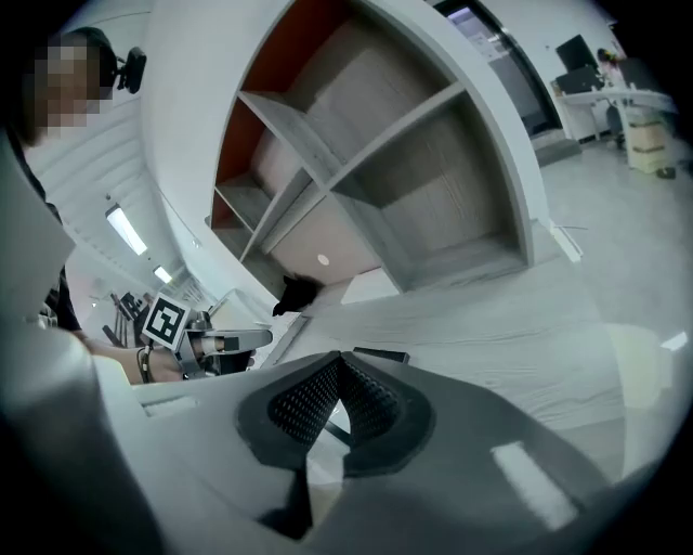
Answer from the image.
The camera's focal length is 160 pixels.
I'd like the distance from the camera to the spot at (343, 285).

Approximately 0.601 meters

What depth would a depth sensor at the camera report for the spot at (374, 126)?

Approximately 0.260 meters

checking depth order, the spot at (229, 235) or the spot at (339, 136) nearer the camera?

The spot at (339, 136)

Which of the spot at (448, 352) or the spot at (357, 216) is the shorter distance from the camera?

The spot at (448, 352)

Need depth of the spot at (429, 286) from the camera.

Approximately 0.315 meters

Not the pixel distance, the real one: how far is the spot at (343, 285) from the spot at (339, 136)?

Approximately 0.461 meters

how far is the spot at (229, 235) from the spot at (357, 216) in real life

Approximately 0.669 meters

